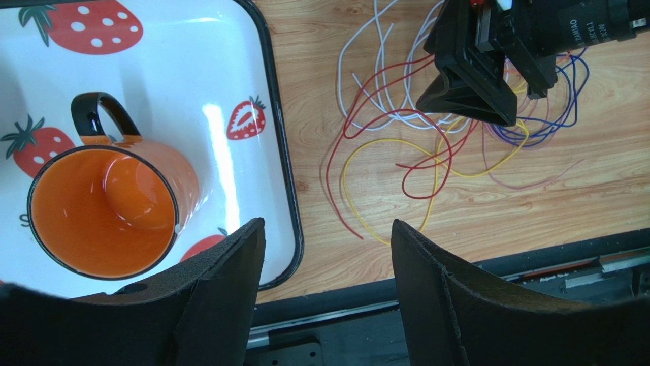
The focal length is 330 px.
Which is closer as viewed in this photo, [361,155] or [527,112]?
[361,155]

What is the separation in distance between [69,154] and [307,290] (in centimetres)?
23.6

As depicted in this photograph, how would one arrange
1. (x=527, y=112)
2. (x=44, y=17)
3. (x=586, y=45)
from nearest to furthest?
(x=586, y=45), (x=44, y=17), (x=527, y=112)

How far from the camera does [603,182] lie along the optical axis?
1.267 feet

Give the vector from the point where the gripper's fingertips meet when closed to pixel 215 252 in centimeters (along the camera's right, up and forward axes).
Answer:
(-3.5, -0.2, -4.8)

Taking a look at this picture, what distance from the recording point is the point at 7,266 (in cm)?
28.3

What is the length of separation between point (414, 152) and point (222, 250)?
0.873 feet

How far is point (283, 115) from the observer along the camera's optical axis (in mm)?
287

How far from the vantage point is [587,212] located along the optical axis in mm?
391

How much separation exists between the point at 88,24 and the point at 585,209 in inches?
21.07

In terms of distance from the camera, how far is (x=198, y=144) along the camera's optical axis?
0.29 metres

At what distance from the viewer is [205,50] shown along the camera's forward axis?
275 mm

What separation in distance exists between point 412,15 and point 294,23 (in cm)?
11.0

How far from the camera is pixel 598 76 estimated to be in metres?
0.35

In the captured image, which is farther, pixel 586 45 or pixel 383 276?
pixel 383 276

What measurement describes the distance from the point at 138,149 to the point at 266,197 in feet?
0.39

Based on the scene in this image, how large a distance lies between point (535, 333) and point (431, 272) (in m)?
0.04

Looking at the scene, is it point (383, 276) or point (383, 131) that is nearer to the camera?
point (383, 131)

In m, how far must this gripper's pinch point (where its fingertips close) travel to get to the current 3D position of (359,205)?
0.19

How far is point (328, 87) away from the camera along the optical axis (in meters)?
0.30

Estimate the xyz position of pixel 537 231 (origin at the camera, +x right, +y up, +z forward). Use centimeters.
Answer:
(24.4, -5.3, 38.3)

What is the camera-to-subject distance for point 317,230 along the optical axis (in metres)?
0.33

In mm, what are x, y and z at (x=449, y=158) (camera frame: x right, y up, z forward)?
(124, 29, 342)

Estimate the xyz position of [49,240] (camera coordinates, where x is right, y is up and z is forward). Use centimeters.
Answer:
(-17.8, -3.5, 20.7)

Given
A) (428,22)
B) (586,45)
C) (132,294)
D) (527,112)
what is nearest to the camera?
(132,294)

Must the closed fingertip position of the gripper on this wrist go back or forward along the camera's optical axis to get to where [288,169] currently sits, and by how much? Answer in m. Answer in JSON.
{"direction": "forward", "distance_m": 0.150}

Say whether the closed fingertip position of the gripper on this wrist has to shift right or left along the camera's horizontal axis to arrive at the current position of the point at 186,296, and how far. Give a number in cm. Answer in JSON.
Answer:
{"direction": "left", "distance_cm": 2.9}
